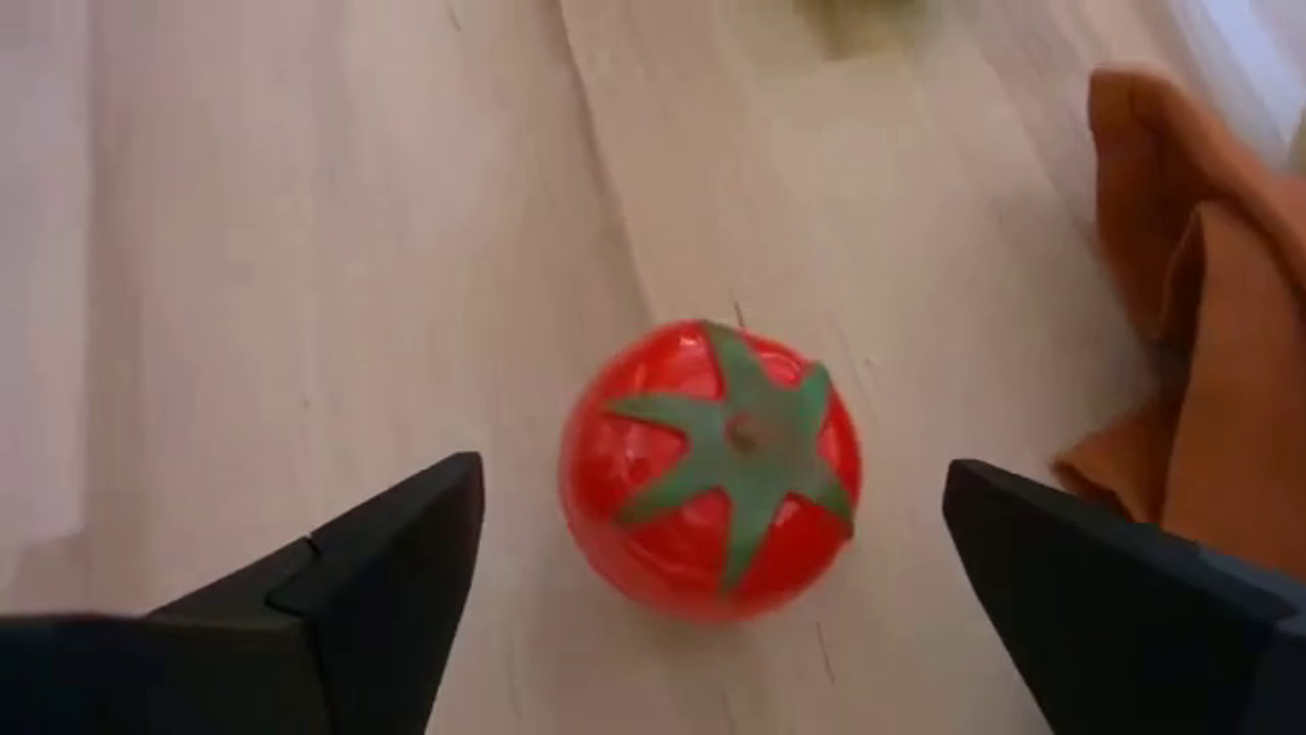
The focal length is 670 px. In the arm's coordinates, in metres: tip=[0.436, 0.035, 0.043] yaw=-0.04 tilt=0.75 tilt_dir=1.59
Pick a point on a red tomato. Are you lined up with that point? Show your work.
Red tomato: pixel (711, 470)
Spot straight below the gripper: (712, 486)
Offset right in the image ≈ 0.000 m
Offset up in the image ≈ 0.001 m
Image right, in the arm's axes = (cos(yaw), sin(yaw)) = (cos(-0.04), sin(-0.04)) = (0.999, -0.040)
Image up, in the arm's axes = (-sin(yaw), cos(yaw)) = (0.040, 0.999)
Move = offset right × image right + offset up × image up = 0.000 × (0.999, -0.040) + 0.001 × (0.040, 0.999) = (0.000, 0.001) m
Target = tip + move = (0.436, 0.035) + (0.000, 0.001) = (0.436, 0.036) m
Distance to move = √(0.000² + 0.001²) = 0.001 m
Lined up (within 0.02 m)? 0.001 < 0.02, so yes
